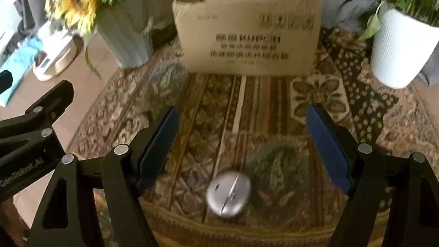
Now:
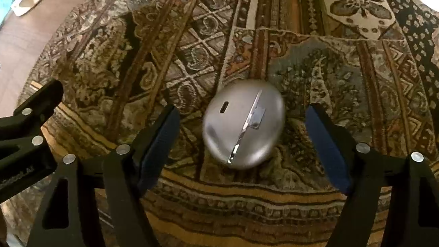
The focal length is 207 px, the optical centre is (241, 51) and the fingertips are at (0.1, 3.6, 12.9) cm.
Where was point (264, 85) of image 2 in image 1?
[239, 175]
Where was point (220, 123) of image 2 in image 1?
[215, 193]
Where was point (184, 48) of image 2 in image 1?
[192, 145]
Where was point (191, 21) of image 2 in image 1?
[195, 125]
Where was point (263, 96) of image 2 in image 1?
[238, 181]
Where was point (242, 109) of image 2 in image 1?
[228, 186]
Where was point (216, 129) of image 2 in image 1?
[213, 197]
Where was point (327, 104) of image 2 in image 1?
[281, 182]
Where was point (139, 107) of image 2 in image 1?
[166, 182]
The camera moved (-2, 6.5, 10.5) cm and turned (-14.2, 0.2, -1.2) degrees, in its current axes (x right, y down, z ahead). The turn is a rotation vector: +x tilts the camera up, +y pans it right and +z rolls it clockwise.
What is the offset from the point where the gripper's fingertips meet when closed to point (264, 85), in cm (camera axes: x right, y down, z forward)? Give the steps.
Same point in image 1: (239, 175)
Lens distortion: too large to triangulate
Depth ~ 12.8 cm
Right of the camera = (x - centre x) * depth / focal length = (264 - 241) * 12.8 / 207 = 1.4 cm
Down from the camera = (y - centre y) * depth / focal length = (85 - 51) * 12.8 / 207 = 2.1 cm
From the fingertips = (right, down, depth) - fingertips = (1.4, 2.1, 12.8) - (0.1, 3.6, 12.9) = (1.3, -1.5, -0.1) cm
Is that point where the fingertips would close? maybe
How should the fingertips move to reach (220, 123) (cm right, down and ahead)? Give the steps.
Same point in image 1: (215, 193)
Lens distortion: too large to triangulate
Depth ~ 11.3 cm
Right of the camera ~ -1.2 cm
Down from the camera ~ 4.1 cm
From the fingertips = (right, down, depth) - fingertips = (-1.2, 4.1, 11.3) - (0.1, 3.6, 12.9) = (-1.3, 0.5, -1.6) cm
Is that point where the fingertips would close? yes
